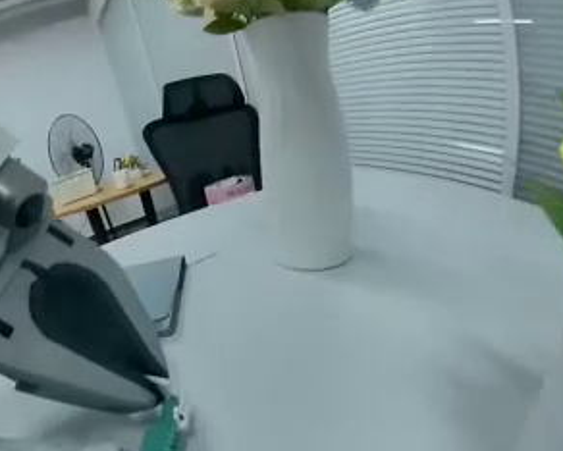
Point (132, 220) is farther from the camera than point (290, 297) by 2.686 m.
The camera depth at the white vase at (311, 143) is 0.278 m.
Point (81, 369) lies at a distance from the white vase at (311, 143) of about 0.252 m.
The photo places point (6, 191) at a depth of 0.084 m.
